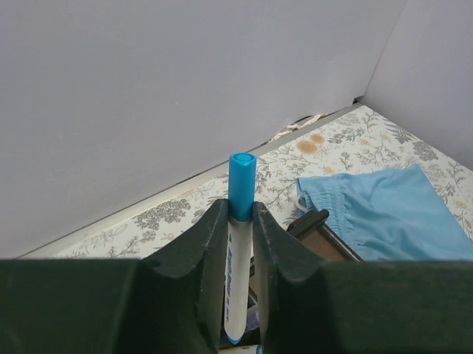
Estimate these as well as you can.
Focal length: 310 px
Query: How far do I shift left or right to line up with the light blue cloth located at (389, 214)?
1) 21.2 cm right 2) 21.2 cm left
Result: 1
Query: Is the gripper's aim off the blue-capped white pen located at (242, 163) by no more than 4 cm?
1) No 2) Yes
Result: 2
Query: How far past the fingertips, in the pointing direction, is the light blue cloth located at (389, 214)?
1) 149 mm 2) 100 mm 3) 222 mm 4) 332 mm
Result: 1
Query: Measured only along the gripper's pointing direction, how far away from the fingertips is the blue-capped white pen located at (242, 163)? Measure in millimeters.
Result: 6 mm
